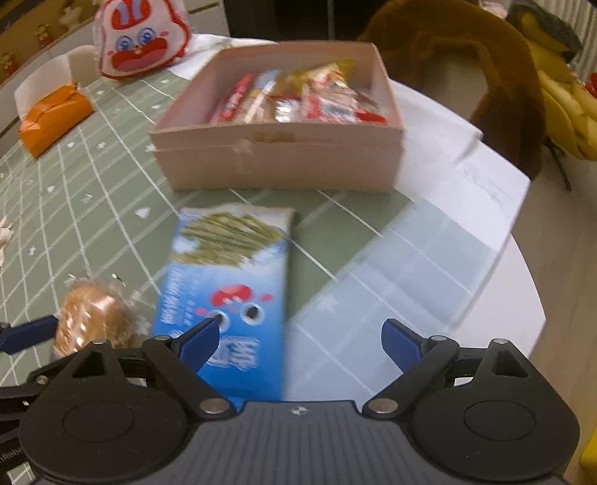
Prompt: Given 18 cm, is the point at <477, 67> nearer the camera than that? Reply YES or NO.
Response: NO

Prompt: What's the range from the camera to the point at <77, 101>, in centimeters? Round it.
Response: Looks like 37 cm.

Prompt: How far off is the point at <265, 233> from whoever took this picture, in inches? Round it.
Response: The camera is 8 in from the point at <265, 233>.

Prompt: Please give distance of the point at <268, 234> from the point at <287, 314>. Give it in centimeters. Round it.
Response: roughly 6 cm

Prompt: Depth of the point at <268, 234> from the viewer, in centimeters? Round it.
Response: The point at <268, 234> sits about 20 cm away.

